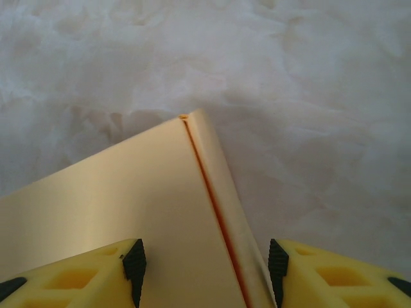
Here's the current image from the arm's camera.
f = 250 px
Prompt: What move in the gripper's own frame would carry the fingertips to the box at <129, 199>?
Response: Left 3.4 cm; up 0.8 cm; forward 2.2 cm

